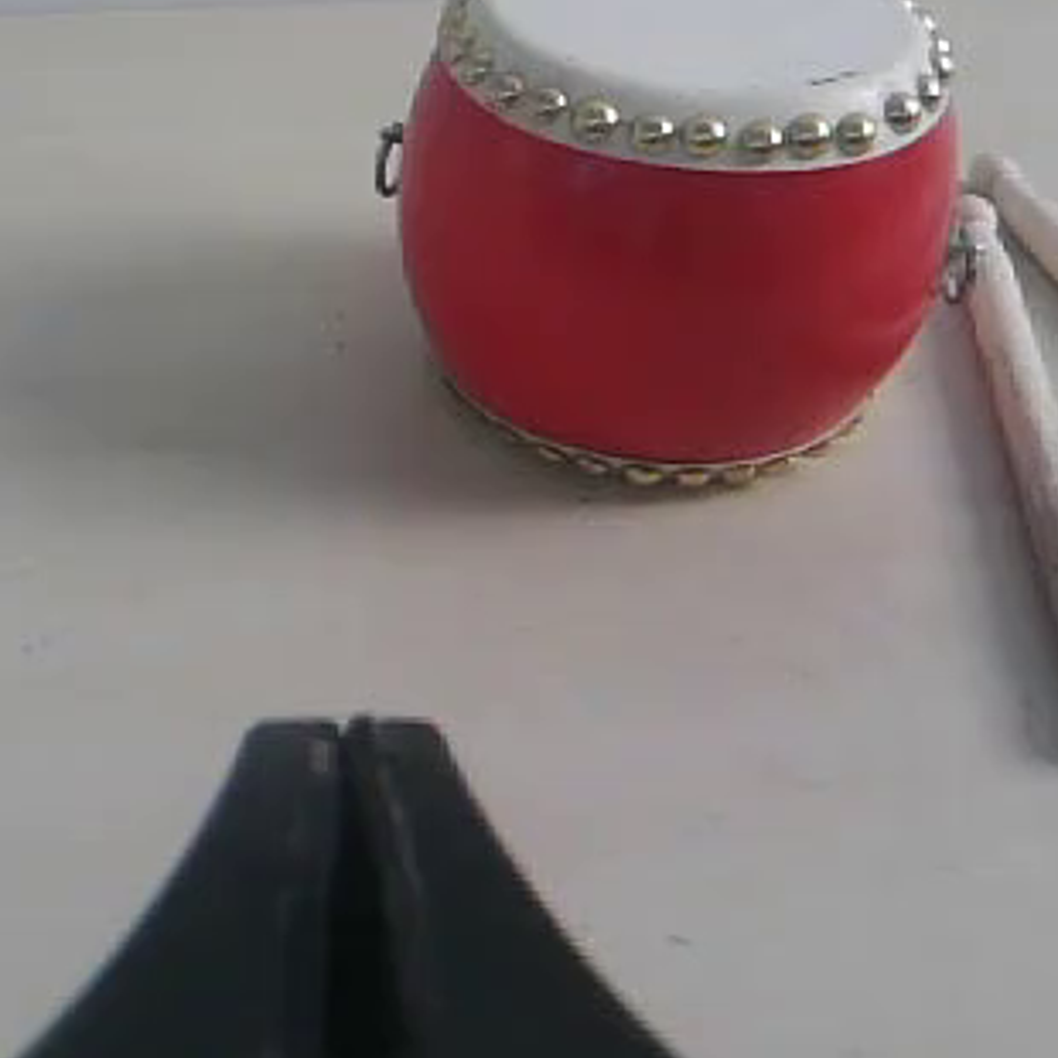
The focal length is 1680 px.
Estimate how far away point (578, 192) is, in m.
0.38
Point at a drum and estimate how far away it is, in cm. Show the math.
Location: (670, 165)
Edge pixels: (401, 208), (953, 208)
Span in the image = 953 - 401 = 552 px
Physical span ≈ 13.2 cm
Distance = focal length * physical span / span in the image = 1680 * 13.2 / 552 = 40.2 cm
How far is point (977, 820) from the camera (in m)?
0.34
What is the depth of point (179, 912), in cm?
8.8
